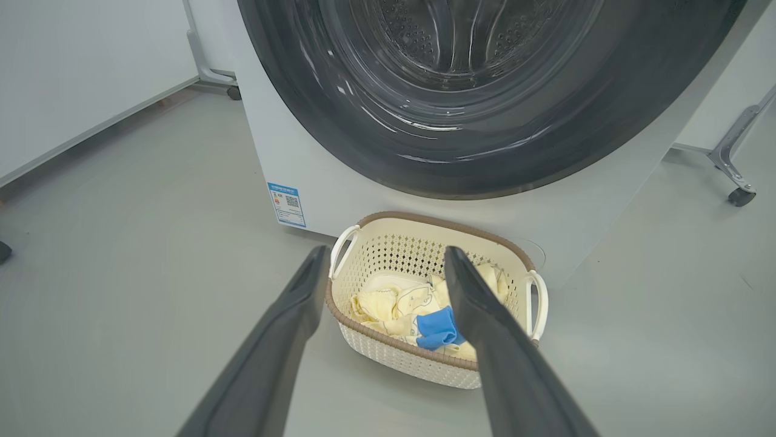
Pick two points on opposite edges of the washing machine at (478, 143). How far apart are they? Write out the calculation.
Physical span: about 58.2 cm
Edges: (255, 143), (672, 143)
Apparent span = 672 - 255 = 417 px
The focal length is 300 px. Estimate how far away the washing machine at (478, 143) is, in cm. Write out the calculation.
Depth = focal length * physical span / apparent span = 300 * 58.2 / 417 = 41.9 cm
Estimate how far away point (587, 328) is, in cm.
52.3
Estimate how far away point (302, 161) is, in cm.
50.9
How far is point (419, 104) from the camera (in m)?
0.411
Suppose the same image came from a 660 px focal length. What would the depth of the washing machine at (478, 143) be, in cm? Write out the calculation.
Depth = focal length * physical span / apparent span = 660 * 58.2 / 417 = 92.1 cm
